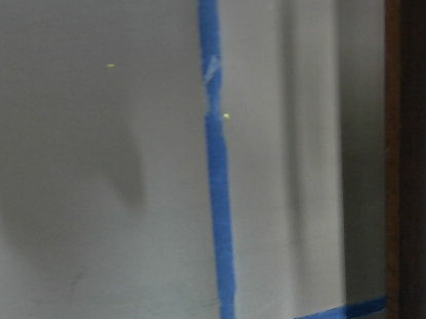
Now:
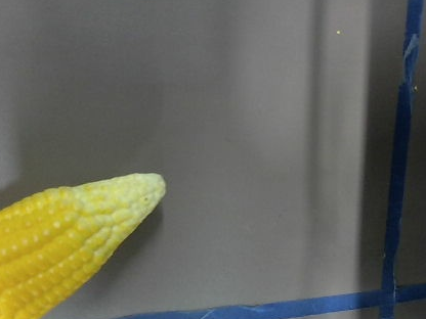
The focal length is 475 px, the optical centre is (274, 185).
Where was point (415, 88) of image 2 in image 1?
[225, 116]
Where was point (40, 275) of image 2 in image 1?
out of view
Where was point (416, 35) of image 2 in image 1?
[216, 56]
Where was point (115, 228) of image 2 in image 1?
out of view
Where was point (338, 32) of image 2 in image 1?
[110, 64]
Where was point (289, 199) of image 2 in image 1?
[82, 264]
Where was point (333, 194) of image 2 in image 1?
[140, 249]
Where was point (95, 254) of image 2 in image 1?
out of view
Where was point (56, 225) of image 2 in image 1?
out of view
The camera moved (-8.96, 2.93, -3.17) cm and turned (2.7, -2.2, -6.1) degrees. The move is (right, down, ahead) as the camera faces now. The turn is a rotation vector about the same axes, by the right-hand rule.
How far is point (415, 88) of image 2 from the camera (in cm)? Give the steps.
Same point in image 1: (225, 116)
Lens distortion: small
Without the rotation = (225, 116) rotated by (-2.7, 2.2, 6.1) degrees = (250, 135)
Shift in x = 250 - 415 = -165 px
Pixels from centre = 250 - 274 = -24 px
Depth = (focal length × move right - pixels from centre × move ahead) / shift = (475 × (-8.96) - (-24) × (-3.17)) / (-165) = (-4256 - 76.08) / (-165) = -4332.08 / (-165) = 26.3 cm
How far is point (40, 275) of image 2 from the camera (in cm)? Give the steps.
Same point in image 1: out of view, so can't triangulate
Depth ≈ 17.1 cm
